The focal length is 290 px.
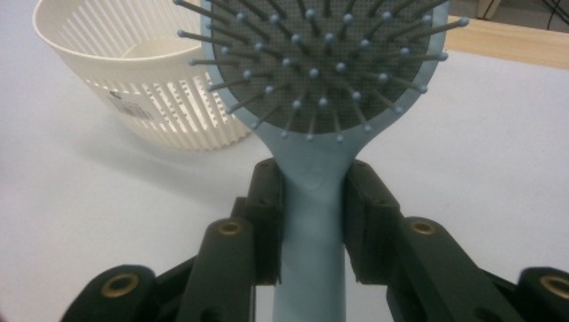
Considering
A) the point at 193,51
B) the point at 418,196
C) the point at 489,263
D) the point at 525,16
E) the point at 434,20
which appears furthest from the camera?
the point at 525,16

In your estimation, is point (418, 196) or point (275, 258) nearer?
point (275, 258)

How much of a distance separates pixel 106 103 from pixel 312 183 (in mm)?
192

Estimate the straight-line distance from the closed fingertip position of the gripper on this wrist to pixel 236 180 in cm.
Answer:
12.8

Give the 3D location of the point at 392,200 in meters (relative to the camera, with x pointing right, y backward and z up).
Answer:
(0.027, -0.074, -0.010)

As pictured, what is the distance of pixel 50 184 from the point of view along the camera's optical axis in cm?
24.4

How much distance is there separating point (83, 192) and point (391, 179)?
246mm

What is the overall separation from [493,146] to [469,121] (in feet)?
0.095

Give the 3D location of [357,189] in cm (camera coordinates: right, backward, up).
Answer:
(2.0, -8.0, -0.8)

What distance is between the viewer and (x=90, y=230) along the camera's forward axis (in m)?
0.219

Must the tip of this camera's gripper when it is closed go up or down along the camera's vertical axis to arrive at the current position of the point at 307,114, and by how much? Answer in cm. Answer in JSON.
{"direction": "up", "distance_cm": 1.9}

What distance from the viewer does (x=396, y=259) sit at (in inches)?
2.79

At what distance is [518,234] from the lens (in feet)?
0.631

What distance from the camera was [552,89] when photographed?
0.854 feet

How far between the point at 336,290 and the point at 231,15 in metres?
0.084

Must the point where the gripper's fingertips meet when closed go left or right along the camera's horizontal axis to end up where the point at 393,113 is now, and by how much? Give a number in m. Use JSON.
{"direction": "right", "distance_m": 0.021}

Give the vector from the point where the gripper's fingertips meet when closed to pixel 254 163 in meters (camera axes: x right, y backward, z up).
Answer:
(-0.033, -0.126, 0.005)

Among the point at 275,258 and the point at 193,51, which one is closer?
the point at 275,258

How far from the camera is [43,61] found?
1.103 feet

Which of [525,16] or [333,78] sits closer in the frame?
[333,78]

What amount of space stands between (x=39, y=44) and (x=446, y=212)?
0.473 m

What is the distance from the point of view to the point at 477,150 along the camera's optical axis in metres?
0.229

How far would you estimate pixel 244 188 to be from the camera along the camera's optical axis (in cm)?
22.7

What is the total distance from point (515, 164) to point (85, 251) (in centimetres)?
32.7

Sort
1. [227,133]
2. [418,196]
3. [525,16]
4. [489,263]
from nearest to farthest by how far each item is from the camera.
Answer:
[489,263]
[418,196]
[227,133]
[525,16]

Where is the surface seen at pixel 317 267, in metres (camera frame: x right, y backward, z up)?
(0.010, -0.086, -0.032)

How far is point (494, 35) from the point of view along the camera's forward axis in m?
0.342
